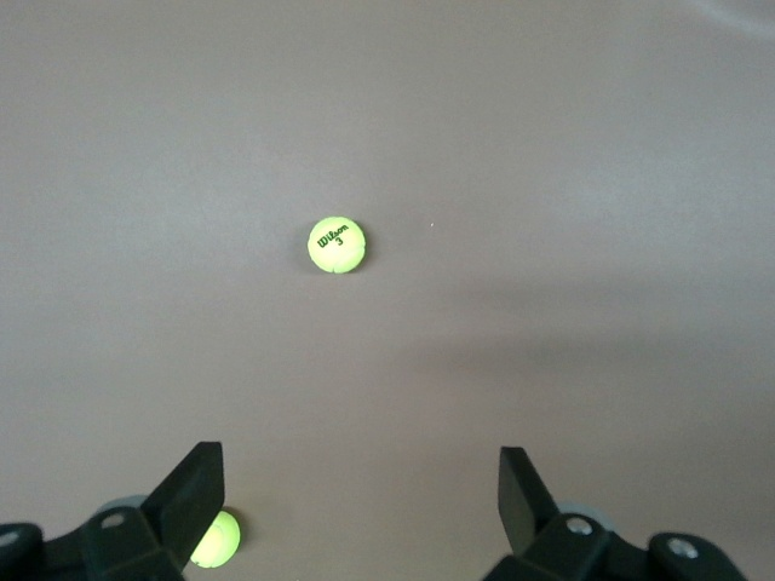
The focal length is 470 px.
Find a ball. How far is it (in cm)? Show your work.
Location: (337, 241)
Edge pixels: (308, 245), (365, 245)
Apparent size = 365 - 308 = 57 px
True size ≈ 6.7 cm
Distance = focal length * true size / apparent size = 470 * 6.7 / 57 = 55.2 cm
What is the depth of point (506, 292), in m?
0.617
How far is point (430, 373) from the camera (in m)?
0.628
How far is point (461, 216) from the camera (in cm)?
60.6
